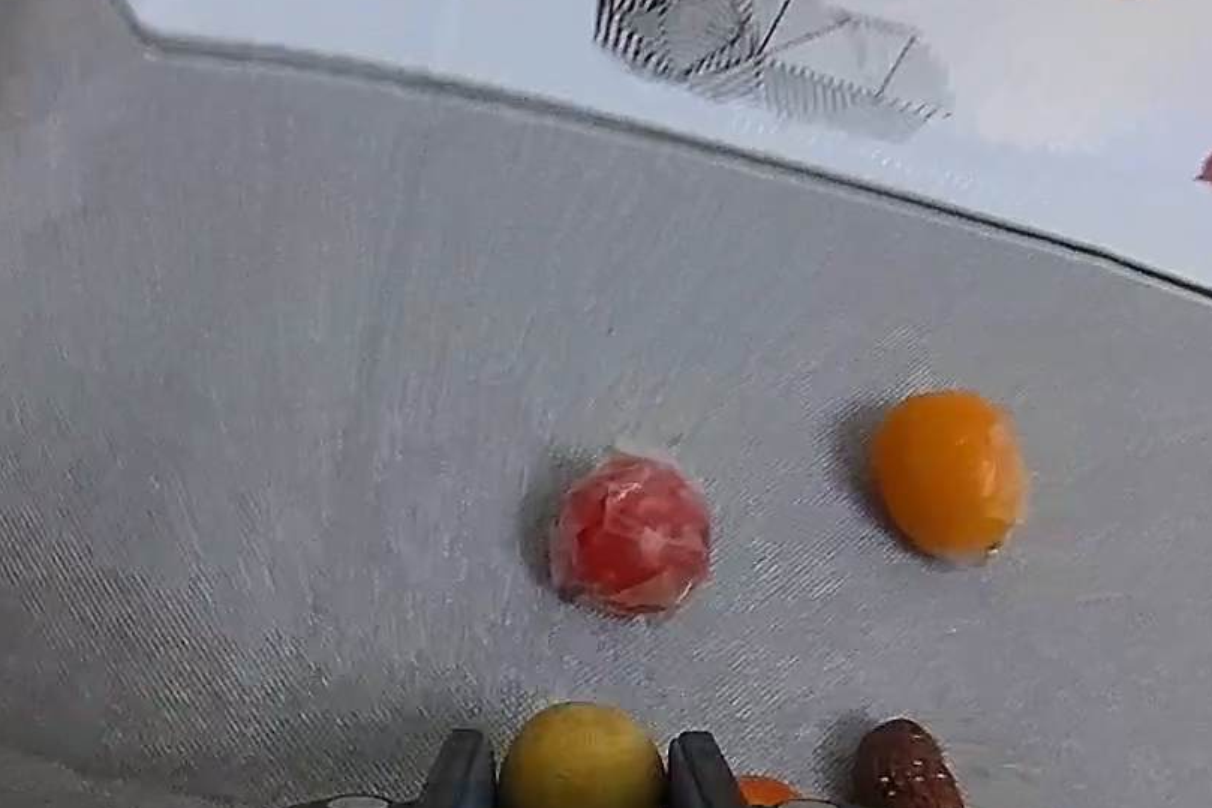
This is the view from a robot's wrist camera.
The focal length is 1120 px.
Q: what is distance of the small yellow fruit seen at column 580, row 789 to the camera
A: about 13.7 cm
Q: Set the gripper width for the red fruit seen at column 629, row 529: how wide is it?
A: about 3.2 cm
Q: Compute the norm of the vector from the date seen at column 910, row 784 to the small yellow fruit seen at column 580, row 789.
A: about 10.2 cm
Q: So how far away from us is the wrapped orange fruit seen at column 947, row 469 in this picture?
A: about 24.6 cm
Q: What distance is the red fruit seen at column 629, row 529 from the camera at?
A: about 21.7 cm
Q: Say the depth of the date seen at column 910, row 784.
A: about 21.2 cm
